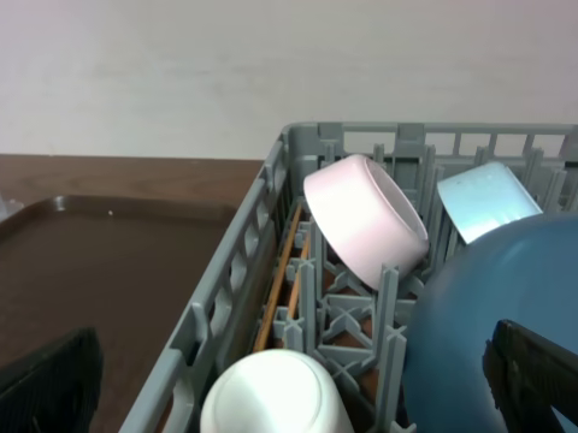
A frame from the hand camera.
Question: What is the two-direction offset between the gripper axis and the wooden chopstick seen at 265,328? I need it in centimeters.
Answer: Move the gripper 1.8 cm to the left and 13.5 cm down.

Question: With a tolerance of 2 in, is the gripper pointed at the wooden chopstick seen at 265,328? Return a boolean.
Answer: false

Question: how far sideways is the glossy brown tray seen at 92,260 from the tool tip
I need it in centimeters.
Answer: Approximately 21.1 cm to the left.

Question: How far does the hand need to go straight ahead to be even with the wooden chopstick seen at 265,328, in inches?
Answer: 6.6 in ahead.

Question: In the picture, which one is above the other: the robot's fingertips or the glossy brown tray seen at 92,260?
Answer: In the picture, the glossy brown tray seen at 92,260 is above the robot's fingertips.

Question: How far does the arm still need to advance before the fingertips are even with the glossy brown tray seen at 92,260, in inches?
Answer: About 11.2 in along the axis.

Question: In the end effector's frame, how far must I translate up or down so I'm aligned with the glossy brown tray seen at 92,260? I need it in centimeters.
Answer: Go 14.5 cm down.

